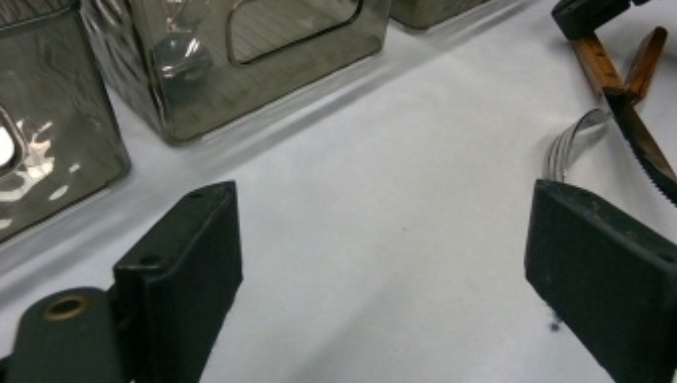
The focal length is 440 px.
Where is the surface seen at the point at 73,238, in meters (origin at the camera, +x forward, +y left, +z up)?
(0.169, 0.101, -0.018)

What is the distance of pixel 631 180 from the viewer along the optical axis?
0.22 m

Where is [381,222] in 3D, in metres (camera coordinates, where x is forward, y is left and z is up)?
(0.186, -0.019, -0.013)

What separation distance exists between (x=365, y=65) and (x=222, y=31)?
0.354ft

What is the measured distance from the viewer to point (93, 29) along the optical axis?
197 mm

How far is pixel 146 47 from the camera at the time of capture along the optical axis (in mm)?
165

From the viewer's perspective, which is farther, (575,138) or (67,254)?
(575,138)

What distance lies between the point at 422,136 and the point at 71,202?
0.16 m

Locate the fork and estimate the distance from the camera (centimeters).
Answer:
(569,142), 22.9 centimeters

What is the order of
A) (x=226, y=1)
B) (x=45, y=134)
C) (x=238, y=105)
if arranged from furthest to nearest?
(x=238, y=105) > (x=226, y=1) > (x=45, y=134)

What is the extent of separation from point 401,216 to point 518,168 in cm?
7.2

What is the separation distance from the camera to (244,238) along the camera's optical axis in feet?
0.58

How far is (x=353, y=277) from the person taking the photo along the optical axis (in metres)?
0.17

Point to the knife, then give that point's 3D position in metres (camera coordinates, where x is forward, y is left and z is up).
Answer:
(645,142), at (0.208, -0.151, 0.024)

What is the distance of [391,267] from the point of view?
0.564ft

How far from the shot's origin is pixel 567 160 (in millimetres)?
221

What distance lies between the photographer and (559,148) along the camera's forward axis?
227mm

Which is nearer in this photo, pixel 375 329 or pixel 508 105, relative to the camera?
pixel 375 329

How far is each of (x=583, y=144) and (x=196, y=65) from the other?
0.20m
